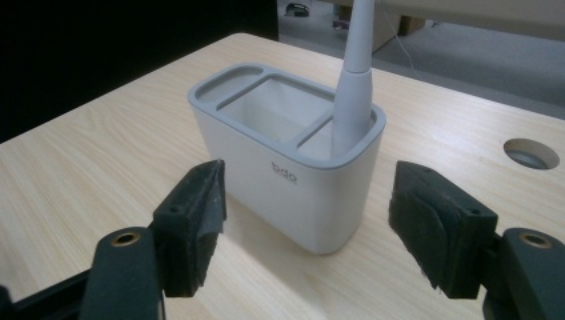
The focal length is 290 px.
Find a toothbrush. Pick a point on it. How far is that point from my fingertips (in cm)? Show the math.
Where the fingertips would meet: at (304, 176), depth ≈ 11.2 cm
Toothbrush: at (353, 91), depth ≈ 16.8 cm
Forward = object depth - fingertip depth = 16.8 - 11.2 = 5.6 cm
Right of the fingertips ≈ 3.3 cm
Down from the fingertips ≈ -4.6 cm
Distance = √(forward² + right² + down²) = √(5.6² + 3.3² + (-4.6)²) = 8.0 cm
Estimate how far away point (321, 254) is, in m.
0.241
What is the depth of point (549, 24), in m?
1.228
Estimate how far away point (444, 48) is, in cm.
198.9
